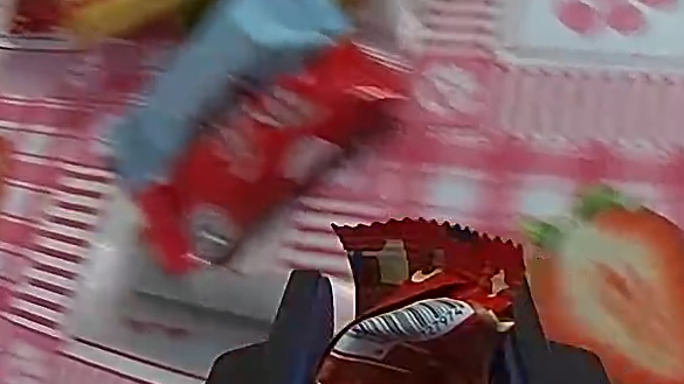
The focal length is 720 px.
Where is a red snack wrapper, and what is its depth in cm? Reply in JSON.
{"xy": [280, 135], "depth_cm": 20.7}
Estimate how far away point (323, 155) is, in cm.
21.3
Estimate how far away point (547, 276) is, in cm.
18.8
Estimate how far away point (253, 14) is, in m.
0.219
